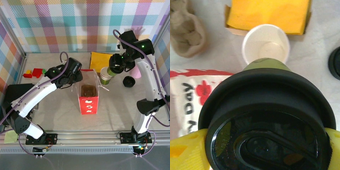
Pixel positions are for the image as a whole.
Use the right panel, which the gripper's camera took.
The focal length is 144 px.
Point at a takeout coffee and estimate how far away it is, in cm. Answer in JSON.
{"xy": [268, 104], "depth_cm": 6.8}
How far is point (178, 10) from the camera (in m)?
0.432
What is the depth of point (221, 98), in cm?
8.4
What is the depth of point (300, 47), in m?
0.391
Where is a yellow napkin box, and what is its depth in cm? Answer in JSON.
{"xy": [270, 11], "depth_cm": 36.7}
